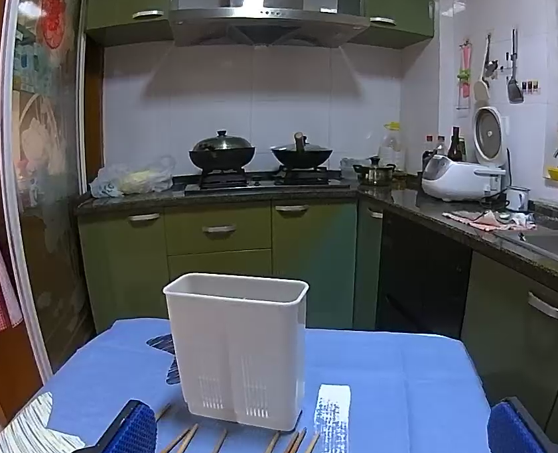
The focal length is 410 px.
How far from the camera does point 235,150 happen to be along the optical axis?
1911mm

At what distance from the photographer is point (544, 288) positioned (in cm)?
73.2

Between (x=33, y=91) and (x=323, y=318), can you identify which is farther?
(x=323, y=318)

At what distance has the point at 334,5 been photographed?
2.212m

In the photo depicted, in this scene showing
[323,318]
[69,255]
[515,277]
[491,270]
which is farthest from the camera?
[323,318]

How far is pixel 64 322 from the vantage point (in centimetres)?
146.9

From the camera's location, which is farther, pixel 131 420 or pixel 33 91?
pixel 33 91

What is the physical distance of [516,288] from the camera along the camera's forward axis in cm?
82.7

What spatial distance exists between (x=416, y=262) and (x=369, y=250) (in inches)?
17.30

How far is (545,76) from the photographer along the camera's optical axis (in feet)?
4.280

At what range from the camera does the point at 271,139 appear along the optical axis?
230.5 cm

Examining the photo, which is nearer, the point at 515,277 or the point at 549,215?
the point at 515,277

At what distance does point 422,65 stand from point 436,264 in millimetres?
1399

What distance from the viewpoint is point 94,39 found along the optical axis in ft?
6.048

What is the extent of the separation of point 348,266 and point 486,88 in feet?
3.592

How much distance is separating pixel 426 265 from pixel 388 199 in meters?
0.413

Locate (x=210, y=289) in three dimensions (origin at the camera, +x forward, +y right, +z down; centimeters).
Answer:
(45.5, -7.8, 7.0)

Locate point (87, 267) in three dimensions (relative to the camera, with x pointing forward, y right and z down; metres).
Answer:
(1.732, -0.881, 0.159)

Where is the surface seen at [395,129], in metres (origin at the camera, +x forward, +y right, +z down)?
(2.288, 0.666, -0.583)

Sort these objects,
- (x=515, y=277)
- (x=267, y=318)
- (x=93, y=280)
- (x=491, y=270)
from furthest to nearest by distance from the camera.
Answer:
(x=93, y=280) > (x=491, y=270) > (x=515, y=277) > (x=267, y=318)

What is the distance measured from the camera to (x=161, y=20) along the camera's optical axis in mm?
1715

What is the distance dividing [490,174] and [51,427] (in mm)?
1632

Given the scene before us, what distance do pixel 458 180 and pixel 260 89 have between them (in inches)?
48.98
